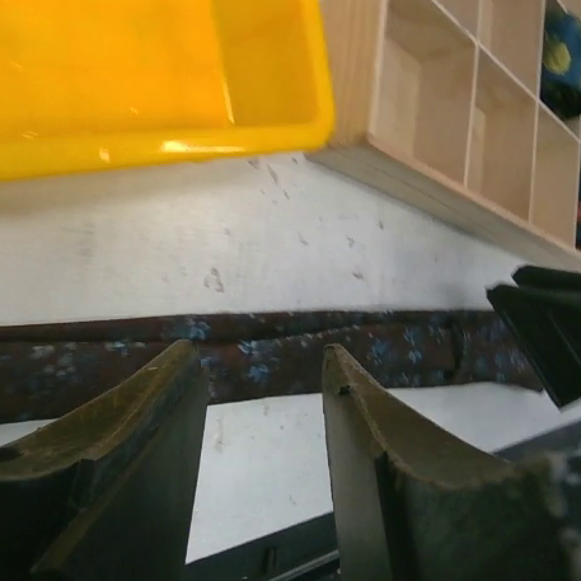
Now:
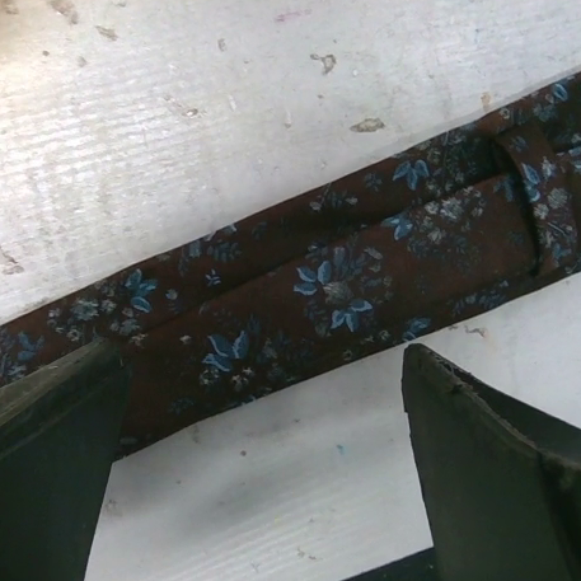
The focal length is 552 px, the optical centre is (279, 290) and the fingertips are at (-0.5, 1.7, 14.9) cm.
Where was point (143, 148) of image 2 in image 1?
[285, 251]
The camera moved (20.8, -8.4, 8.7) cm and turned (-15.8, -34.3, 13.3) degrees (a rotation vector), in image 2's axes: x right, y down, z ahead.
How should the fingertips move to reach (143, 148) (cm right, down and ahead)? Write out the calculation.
Match in image 1: (285, 251)
Lens distortion: small
Corrected for the turn = (285, 251) rotated by (15.8, 34.3, -13.3) degrees = (643, 12)
Disparity in x = 643 - 143 = 500 px
Pixels from centre = 643 - 279 = 364 px
Depth = (focal length * move right - pixels from centre * move ahead) / disparity = (552 * 20.8 - 364 * 8.7) / 500 = (11481.6 - 3166.8) / 500 = 8314.8 / 500 = 16.6 cm
Right of the camera = (x - centre x) * depth / focal length = (143 - 279) * 16.6 / 552 = -4.1 cm
Down from the camera = (y - centre y) * depth / focal length = (148 - 290) * 16.6 / 552 = -4.3 cm
Offset = (right, down, depth) - fingertips = (-4.1, -4.3, 16.6) - (-0.5, 1.7, 14.9) = (-3.6, -6.0, 1.7) cm
Between the fingers? no
